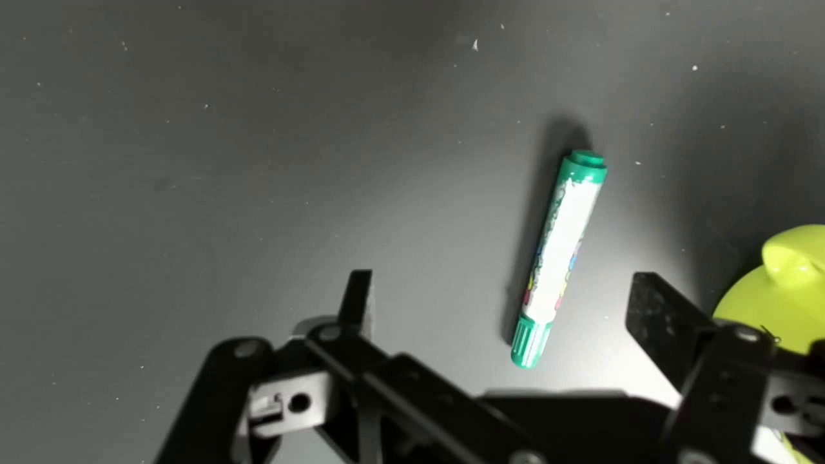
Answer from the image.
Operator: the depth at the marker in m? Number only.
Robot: 0.223
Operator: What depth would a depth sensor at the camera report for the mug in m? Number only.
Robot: 0.218
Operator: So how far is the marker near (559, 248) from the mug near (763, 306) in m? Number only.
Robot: 0.096
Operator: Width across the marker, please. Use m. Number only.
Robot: 0.019
